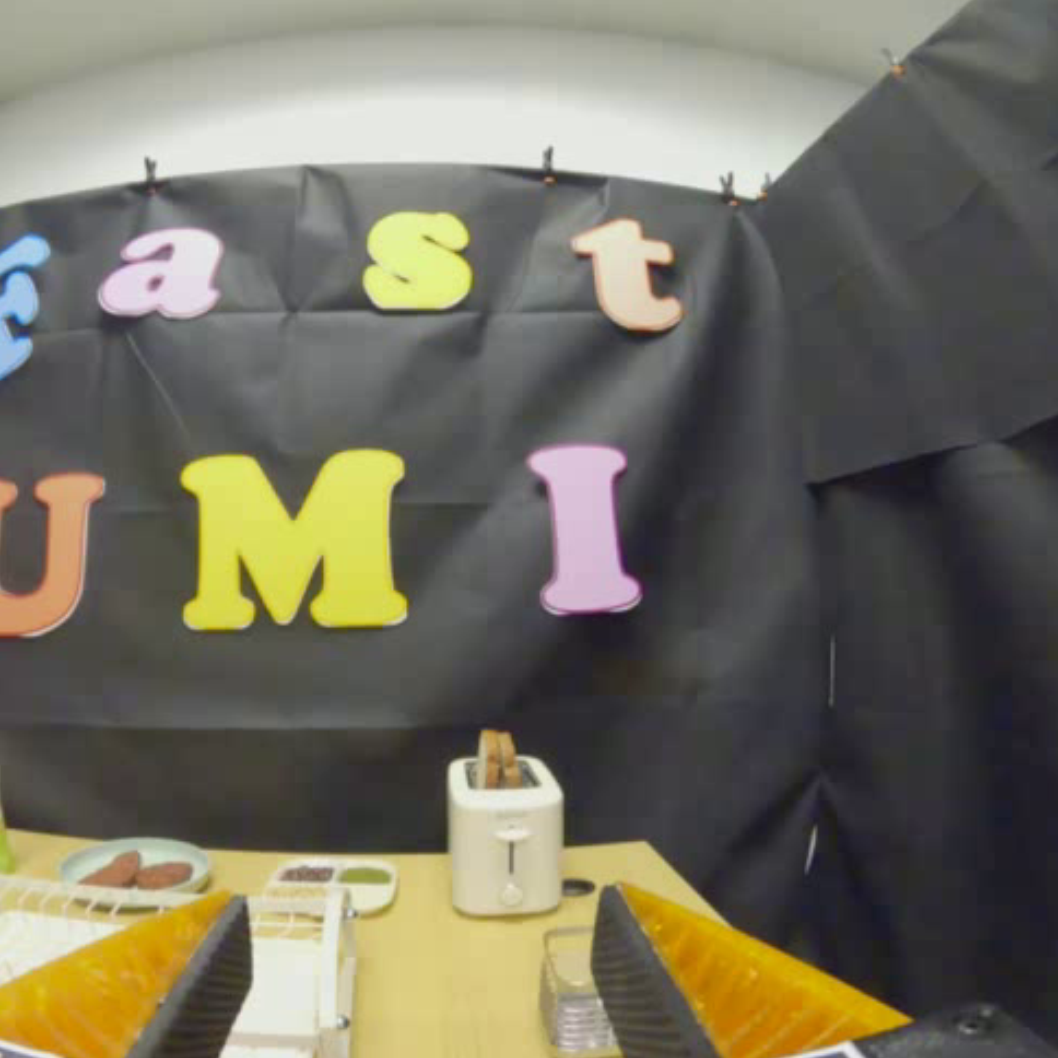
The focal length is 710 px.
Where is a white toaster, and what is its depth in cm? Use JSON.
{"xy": [499, 818], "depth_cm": 71.6}
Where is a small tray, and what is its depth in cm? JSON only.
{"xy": [363, 877], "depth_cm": 82.0}
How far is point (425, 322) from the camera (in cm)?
106.4
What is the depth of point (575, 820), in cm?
105.7
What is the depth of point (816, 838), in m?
1.035
